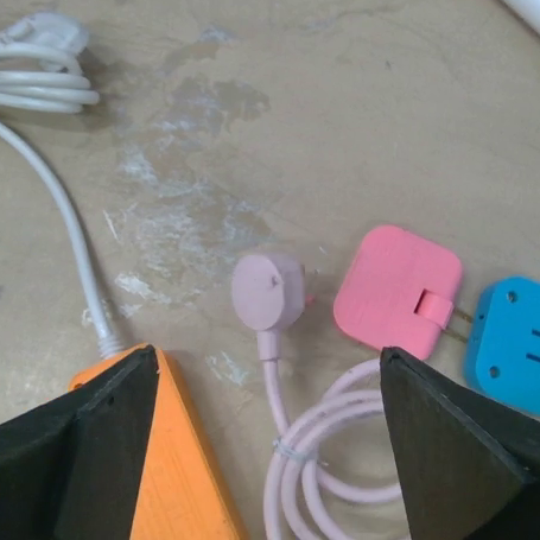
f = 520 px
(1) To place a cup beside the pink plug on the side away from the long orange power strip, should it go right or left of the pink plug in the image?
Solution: right
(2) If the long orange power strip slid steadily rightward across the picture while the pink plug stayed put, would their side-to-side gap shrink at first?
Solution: yes
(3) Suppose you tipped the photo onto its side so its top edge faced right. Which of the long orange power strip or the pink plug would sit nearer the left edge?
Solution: the long orange power strip
